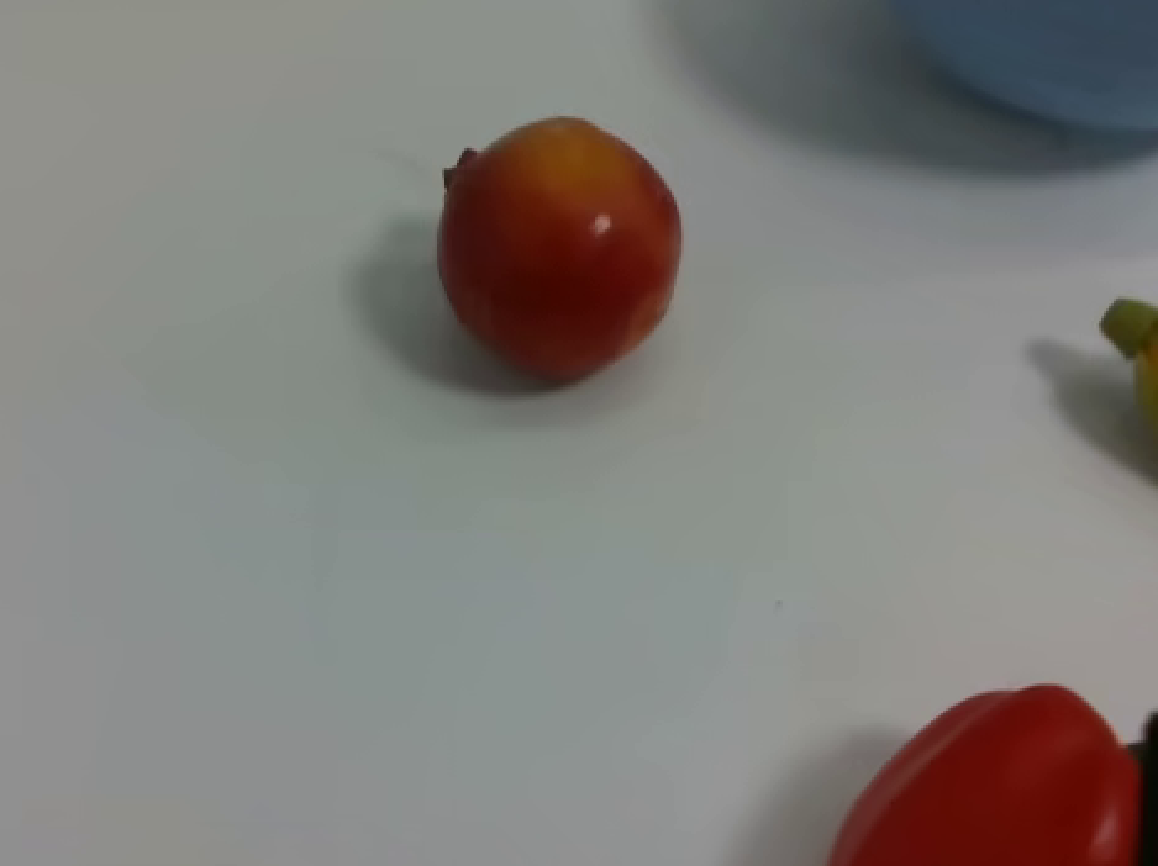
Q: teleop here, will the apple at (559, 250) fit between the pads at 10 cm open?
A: Yes
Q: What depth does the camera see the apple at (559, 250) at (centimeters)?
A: Approximately 42.5 cm
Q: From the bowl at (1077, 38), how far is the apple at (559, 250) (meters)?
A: Approximately 0.175 m
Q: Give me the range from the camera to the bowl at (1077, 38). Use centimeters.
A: Approximately 45.8 cm
